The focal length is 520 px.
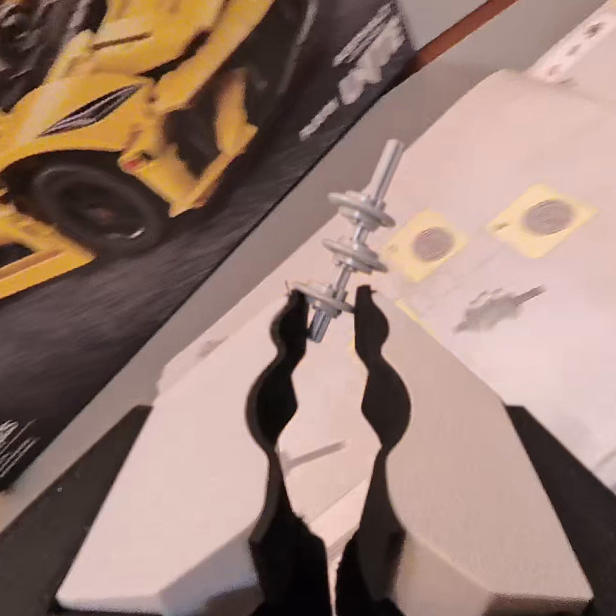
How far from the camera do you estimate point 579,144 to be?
9.40 inches

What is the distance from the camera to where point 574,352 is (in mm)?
182

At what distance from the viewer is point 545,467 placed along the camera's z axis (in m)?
0.08

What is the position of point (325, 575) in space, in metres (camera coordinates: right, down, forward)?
(0.007, 0.102, 0.186)

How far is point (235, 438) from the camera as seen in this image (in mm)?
87

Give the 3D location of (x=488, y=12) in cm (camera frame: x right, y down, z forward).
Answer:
(11.8, -18.9, 35.2)

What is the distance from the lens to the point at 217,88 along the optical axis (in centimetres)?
28.6

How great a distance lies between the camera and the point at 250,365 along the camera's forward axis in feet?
0.35

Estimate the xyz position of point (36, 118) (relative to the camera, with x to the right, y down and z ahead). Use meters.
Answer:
(-0.120, -0.082, 0.245)

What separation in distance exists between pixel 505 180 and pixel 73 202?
21.1 centimetres

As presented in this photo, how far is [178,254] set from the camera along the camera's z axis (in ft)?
1.02

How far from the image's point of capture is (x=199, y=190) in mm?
303

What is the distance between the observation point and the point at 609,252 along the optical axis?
0.20 m
